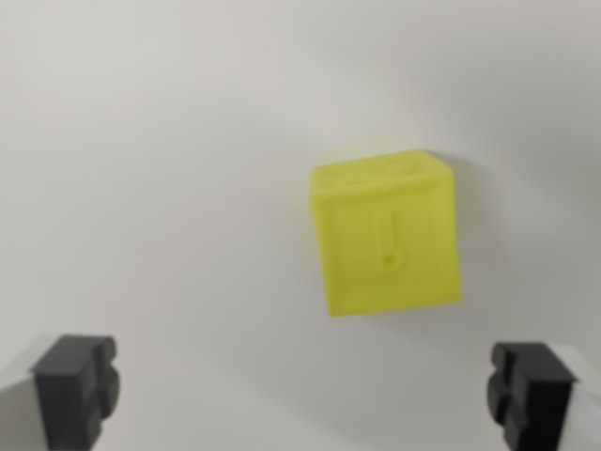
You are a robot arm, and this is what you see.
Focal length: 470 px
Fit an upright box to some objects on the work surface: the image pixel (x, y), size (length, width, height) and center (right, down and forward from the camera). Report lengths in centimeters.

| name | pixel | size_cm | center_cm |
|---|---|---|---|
| yellow cube | [384, 225] | [5.7, 5.5, 5.2] | [3.5, 0.0, 21.4] |

